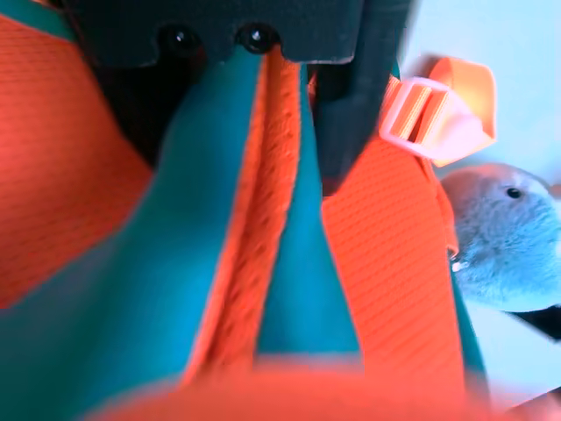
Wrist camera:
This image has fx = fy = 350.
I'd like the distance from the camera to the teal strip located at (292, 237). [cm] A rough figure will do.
7 centimetres
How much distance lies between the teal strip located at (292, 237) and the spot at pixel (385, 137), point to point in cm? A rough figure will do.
9 centimetres
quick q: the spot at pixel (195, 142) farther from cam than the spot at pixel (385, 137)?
nope
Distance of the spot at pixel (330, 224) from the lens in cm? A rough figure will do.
12 centimetres
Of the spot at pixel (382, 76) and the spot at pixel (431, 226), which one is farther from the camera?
the spot at pixel (431, 226)
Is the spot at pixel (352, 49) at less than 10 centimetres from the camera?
yep
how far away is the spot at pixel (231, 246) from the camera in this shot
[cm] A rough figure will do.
6 centimetres
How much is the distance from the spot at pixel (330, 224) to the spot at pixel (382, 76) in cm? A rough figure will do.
6 centimetres
